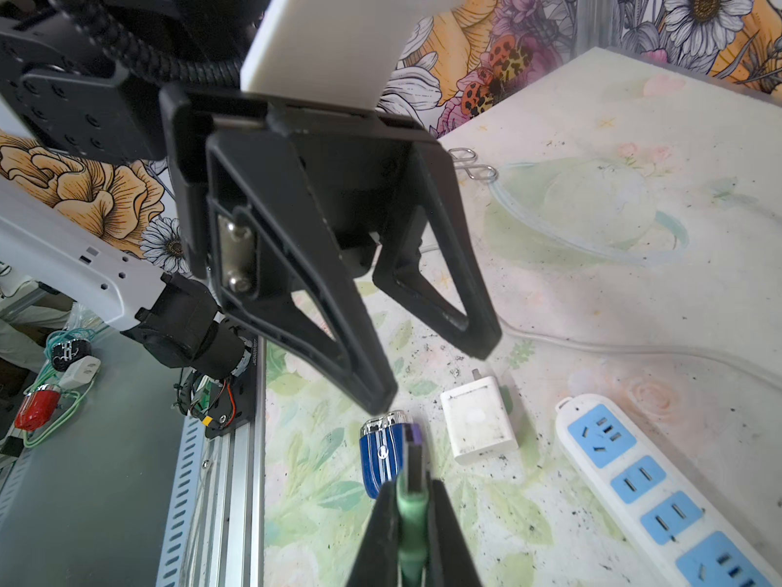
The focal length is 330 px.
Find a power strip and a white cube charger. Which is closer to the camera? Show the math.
Power strip: pixel (667, 518), depth ~ 21.2 cm
White cube charger: pixel (482, 437), depth ~ 27.7 cm
Depths: 21.2 < 27.7
Closer to the camera: power strip
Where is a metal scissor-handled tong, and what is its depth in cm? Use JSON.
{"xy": [478, 172], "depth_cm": 53.2}
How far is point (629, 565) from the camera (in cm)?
22.7
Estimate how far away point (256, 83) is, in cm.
10.9
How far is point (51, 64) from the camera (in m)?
0.15
